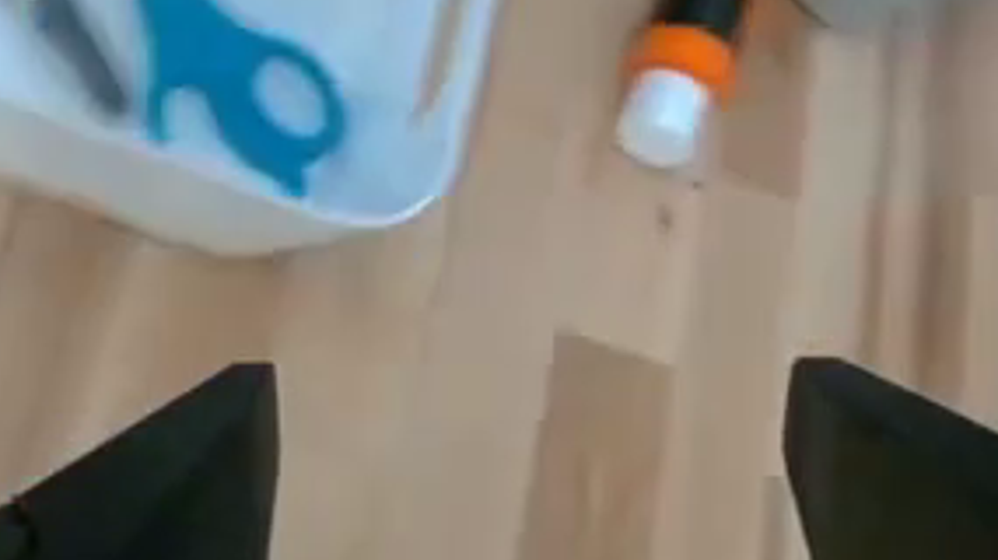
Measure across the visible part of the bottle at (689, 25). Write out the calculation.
True span ≈ 2.9 cm
Edges: (657, 12), (738, 46)
Span in the image = √((738 − 657)² + (46 − 12)²) = 88 px
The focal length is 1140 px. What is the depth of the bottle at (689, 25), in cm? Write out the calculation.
Distance = focal length × true span / span in the image = 1140 × 2.9 / 88 = 37.6 cm
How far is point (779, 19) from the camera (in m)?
0.43
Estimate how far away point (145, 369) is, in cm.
30.3
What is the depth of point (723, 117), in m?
0.41
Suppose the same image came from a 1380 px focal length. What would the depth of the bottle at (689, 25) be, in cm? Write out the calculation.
Distance = focal length × true span / span in the image = 1380 × 2.9 / 88 = 45.5 cm
